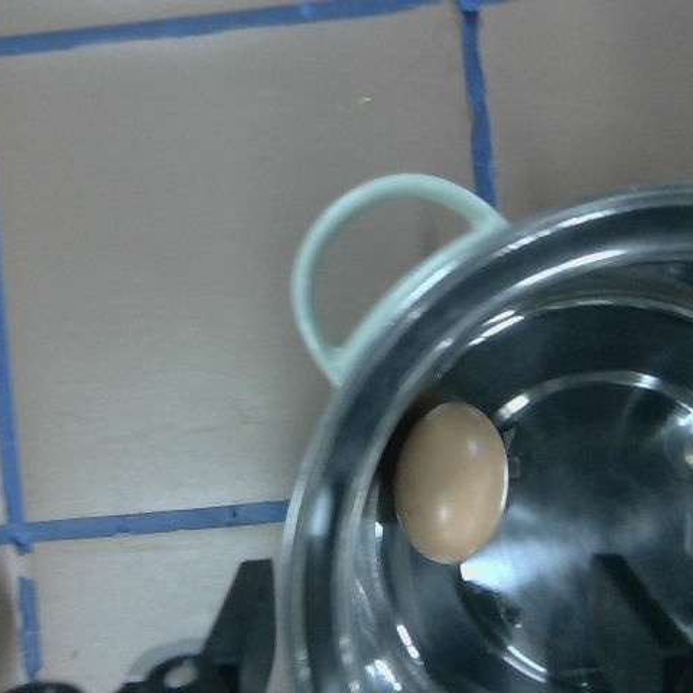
The axial distance from the jaws to the tan egg near (452, 468) is 84mm.
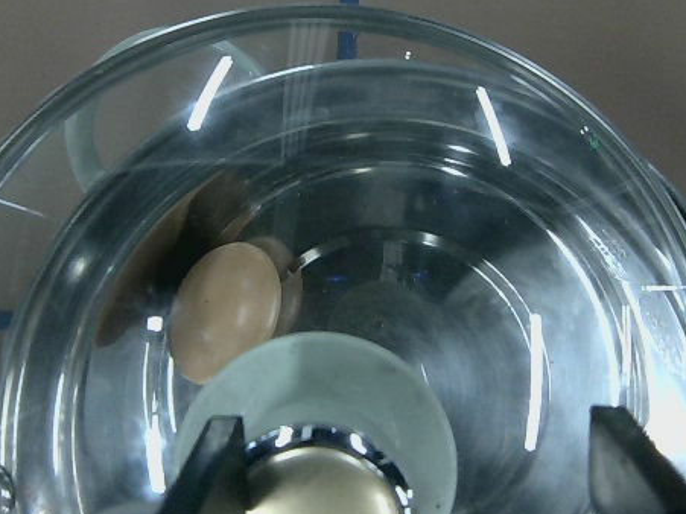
The axial distance from the jaws to the tan egg near (228, 298) is 116mm.
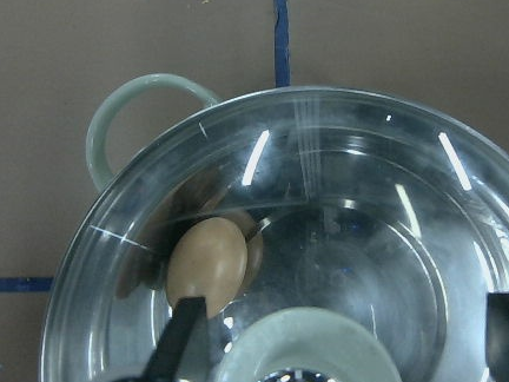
The axial distance from the jaws to the tan egg near (210, 257) is 133mm.
